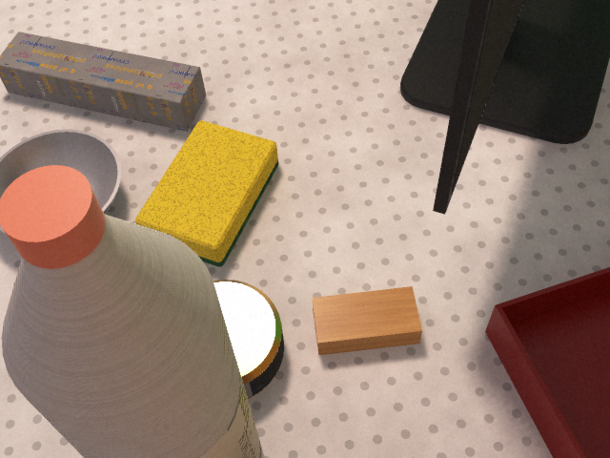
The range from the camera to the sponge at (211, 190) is 58.2 cm.
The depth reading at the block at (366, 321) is 52.1 cm.
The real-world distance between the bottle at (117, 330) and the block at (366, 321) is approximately 29.2 cm.
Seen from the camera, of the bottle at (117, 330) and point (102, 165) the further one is point (102, 165).
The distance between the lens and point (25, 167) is 62.1 cm.
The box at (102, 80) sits 64.5 cm from the camera.
